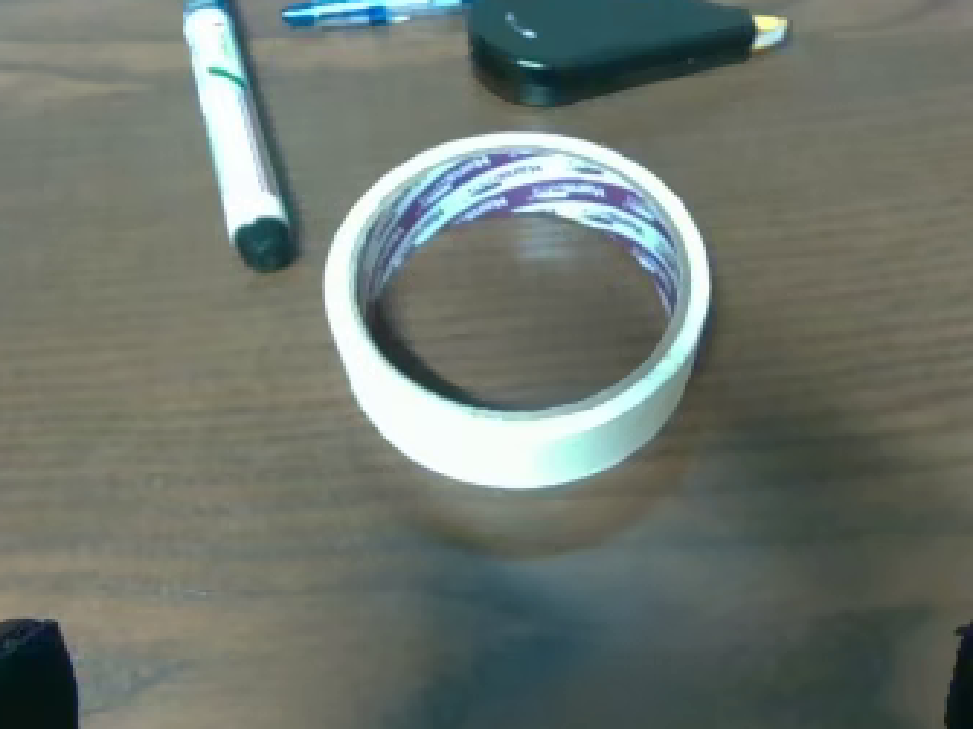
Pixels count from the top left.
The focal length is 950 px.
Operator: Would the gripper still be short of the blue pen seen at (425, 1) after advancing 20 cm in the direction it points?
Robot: yes
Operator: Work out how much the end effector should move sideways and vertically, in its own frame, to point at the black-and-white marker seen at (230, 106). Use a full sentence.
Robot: Move the gripper 7.8 cm to the left and 2.1 cm up.
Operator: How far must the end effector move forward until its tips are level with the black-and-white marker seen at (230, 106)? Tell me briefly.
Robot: Roughly 20.0 cm.
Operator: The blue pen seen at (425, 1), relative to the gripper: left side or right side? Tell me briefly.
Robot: Looks like left.
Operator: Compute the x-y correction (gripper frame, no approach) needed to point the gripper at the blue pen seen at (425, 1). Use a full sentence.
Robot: The gripper should go 2.6 cm to the left and 4.5 cm up.
